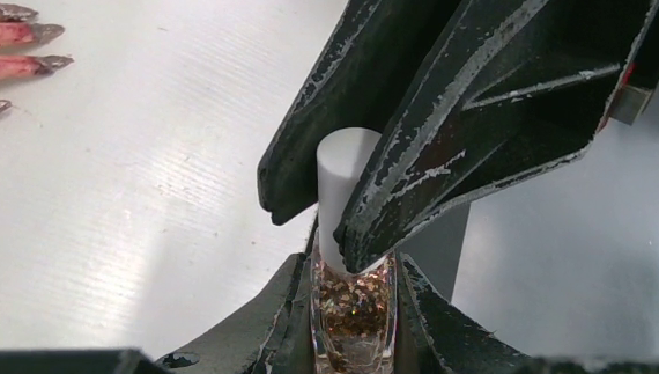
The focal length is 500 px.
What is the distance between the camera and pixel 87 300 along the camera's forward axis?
13.16 inches

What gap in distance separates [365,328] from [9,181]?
0.311 meters

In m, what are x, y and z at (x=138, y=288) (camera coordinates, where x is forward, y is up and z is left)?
(0.348, -0.070, 0.130)

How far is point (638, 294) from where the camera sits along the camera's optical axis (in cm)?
56.6

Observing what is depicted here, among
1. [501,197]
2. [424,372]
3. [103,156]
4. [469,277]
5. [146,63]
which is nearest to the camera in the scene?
[424,372]

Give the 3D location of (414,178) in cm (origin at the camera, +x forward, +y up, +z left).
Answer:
(9.4, 0.1, -1.6)

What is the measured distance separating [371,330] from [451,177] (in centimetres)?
4.0

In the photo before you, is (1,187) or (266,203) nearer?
(266,203)

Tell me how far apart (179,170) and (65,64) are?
0.107 meters

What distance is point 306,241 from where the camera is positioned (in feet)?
1.339

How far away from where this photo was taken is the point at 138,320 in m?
0.343

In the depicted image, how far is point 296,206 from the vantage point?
10.7 centimetres

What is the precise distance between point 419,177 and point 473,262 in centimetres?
40.9

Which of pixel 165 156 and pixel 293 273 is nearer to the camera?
pixel 293 273

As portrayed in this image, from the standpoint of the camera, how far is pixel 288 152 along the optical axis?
0.099 m

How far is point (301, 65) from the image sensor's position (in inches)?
17.90

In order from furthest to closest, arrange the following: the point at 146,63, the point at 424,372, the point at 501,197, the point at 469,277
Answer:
the point at 501,197 > the point at 469,277 > the point at 146,63 > the point at 424,372

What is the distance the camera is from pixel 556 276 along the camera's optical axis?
51.9cm

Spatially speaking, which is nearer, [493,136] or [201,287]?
[493,136]

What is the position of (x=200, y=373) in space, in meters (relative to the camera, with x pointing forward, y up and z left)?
(0.066, -0.025, 0.017)

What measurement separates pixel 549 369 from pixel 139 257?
353mm

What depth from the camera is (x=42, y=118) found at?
0.355m

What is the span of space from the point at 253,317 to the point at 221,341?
0.47 inches
